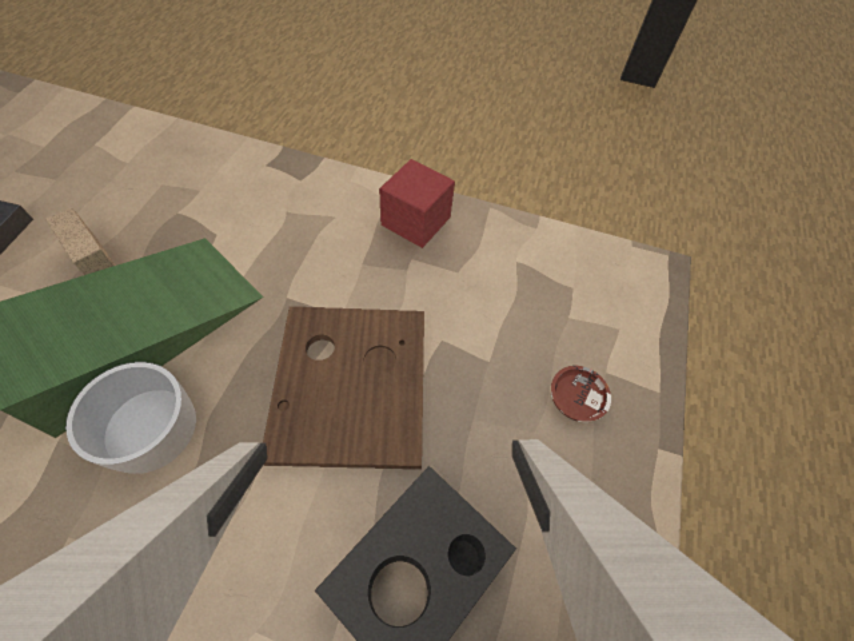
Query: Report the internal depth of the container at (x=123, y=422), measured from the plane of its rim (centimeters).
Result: 4.0 cm
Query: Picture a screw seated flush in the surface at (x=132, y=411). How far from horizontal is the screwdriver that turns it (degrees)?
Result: 90°
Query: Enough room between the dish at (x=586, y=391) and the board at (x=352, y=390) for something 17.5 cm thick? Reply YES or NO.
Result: NO
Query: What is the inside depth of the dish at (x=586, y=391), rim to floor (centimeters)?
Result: 0.7 cm
